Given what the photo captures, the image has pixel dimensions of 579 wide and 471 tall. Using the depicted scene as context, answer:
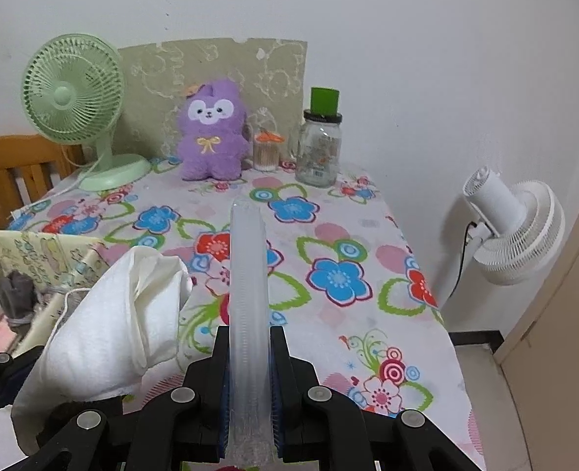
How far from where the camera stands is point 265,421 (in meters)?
0.092

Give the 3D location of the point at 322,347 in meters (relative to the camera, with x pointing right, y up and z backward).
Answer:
(0.034, -0.105, -0.274)

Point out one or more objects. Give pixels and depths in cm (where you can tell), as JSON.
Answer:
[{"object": "yellow patterned fabric basket", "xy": [24, 245], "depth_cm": 22.1}, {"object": "floral tablecloth", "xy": [349, 277], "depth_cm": 36.4}, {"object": "clear plastic bag", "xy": [248, 286]}, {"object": "purple plush", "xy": [212, 133], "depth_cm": 53.4}, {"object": "white fan", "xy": [516, 232]}]

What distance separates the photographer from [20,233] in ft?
0.715

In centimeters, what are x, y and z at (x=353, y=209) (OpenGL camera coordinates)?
(11.1, 4.5, -51.3)

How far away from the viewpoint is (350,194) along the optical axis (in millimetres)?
565

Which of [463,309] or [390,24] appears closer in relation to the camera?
[390,24]

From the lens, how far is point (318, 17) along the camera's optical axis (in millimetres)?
517

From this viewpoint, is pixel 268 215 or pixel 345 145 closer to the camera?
pixel 268 215

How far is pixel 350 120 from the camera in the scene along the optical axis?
64.7cm

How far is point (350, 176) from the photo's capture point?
0.641m

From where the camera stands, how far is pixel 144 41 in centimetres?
51.5

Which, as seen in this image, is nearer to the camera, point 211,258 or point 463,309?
point 211,258

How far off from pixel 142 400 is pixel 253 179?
45.4 cm

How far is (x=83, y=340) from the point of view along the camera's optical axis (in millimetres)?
73

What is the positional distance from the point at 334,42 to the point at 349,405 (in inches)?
26.19

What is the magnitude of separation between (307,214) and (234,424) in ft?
1.332

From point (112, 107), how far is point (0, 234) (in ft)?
1.005
